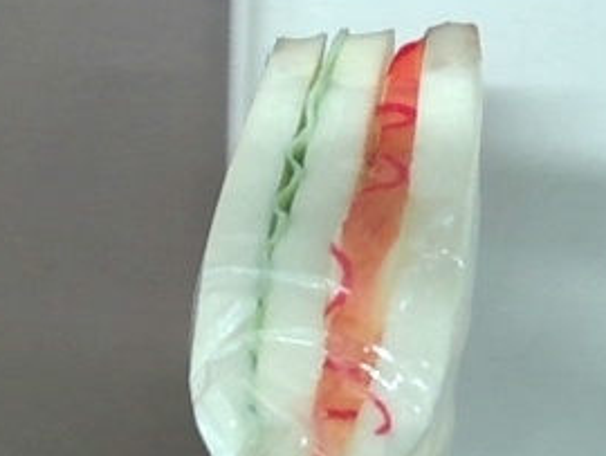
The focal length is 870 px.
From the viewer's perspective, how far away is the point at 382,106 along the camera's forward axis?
0.176m

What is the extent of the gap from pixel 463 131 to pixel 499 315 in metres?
0.143

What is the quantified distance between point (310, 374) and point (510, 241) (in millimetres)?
161

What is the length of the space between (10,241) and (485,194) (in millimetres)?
171

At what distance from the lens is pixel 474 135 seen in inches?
6.54

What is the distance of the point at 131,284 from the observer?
32.0 cm

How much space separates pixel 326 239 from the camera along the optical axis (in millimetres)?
158

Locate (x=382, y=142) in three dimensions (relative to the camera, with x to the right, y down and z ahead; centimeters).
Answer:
(1.6, -1.7, 16.9)

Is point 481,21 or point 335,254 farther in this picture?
point 481,21

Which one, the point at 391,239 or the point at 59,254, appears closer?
the point at 391,239

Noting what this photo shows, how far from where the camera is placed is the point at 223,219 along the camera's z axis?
166 mm

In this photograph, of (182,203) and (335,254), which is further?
(182,203)

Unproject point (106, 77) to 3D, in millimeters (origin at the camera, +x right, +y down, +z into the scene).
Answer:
(-66, -51, 303)

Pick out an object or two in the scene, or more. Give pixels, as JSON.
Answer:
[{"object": "clear-wrapped sandwich", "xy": [340, 299]}]

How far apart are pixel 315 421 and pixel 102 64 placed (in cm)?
19.5

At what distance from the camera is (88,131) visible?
0.309m

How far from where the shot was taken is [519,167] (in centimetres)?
28.3

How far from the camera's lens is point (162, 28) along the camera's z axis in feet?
0.968
